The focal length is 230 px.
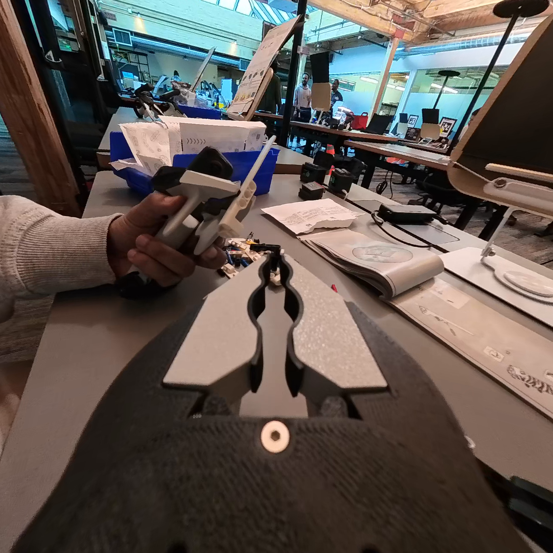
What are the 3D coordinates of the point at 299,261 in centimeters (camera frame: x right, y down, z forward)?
(3.4, -2.2, 34.9)

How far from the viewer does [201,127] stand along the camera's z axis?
0.40m

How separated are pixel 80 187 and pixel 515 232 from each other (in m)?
4.29

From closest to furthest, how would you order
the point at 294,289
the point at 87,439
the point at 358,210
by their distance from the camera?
1. the point at 87,439
2. the point at 294,289
3. the point at 358,210

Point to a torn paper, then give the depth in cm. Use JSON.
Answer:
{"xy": [308, 215], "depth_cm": 46.6}

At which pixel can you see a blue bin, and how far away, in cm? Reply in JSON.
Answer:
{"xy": [253, 172], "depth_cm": 16.8}

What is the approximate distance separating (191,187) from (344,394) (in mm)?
184

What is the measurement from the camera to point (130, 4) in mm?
4729

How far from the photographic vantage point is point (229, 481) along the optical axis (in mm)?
44

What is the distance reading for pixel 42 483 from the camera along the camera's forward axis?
127 mm

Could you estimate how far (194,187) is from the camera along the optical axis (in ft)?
0.61

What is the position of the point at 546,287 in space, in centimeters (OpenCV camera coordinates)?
(41.6, 1.6, 35.7)

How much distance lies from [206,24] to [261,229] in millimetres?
7138

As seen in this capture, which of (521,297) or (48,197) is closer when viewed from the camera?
(521,297)

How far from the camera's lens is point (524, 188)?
0.27 meters

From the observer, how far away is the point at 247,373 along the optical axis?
0.07 meters

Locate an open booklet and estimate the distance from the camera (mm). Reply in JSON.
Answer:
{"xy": [374, 263], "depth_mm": 321}

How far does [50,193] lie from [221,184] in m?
1.94

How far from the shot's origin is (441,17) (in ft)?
16.36

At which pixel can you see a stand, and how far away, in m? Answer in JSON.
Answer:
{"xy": [508, 134], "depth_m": 0.290}

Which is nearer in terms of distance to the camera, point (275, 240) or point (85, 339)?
point (85, 339)
